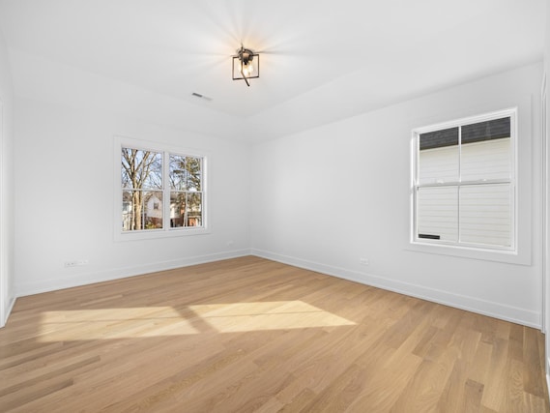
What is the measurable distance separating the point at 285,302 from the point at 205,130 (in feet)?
11.8

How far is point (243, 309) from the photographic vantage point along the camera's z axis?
2.87 metres

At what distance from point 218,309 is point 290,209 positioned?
2671 millimetres

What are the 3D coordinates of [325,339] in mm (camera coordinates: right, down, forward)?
(446, 1193, 2253)

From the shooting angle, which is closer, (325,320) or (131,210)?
(325,320)

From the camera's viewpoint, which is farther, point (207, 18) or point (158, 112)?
point (158, 112)

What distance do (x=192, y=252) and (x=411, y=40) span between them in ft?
15.3

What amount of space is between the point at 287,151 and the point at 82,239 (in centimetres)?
382

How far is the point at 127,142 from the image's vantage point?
411 centimetres

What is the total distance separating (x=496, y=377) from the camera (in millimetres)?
1802

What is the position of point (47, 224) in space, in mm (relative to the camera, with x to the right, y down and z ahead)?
(-3194, 257, 3416)

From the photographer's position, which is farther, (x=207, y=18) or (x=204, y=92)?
(x=204, y=92)

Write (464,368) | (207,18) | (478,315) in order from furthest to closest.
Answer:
(478,315), (207,18), (464,368)

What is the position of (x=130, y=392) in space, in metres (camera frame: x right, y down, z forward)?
(-0.94, 1.19, 1.58)

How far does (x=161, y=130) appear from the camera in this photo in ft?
14.7

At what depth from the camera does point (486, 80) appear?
285 cm

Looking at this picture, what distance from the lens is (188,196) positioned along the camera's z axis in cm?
508

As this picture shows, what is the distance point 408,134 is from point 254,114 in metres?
2.60

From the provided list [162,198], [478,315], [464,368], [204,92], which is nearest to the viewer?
[464,368]

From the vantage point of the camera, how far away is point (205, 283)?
12.4 feet

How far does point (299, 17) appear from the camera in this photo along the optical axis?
89.9 inches

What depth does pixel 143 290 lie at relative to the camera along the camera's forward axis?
3.43 m

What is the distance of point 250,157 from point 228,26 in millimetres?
3628
